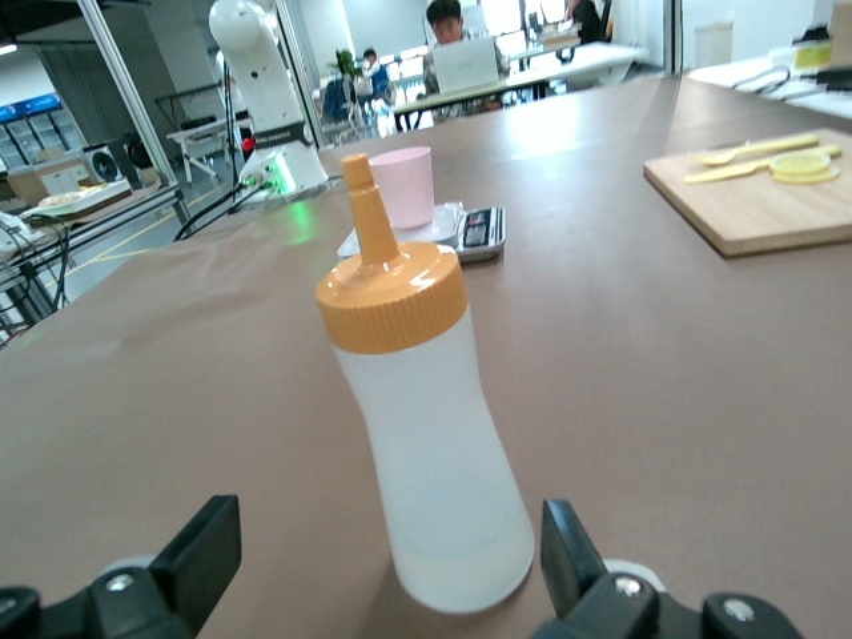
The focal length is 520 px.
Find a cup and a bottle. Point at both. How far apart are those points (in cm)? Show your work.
Cup: pixel (401, 172), depth ≈ 58.5 cm
Bottle: pixel (394, 312), depth ≈ 16.1 cm
Gap across the image ≈ 16.8 cm
Depth gap = 58.5 - 16.1 = 42.4 cm
Straight-line distance = sqrt(gap across the image^2 + depth gap^2) = sqrt(16.8^2 + 42.4^2) = 45.6 cm
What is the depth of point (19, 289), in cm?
136.5
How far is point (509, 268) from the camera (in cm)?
55.6
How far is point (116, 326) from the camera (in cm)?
66.0
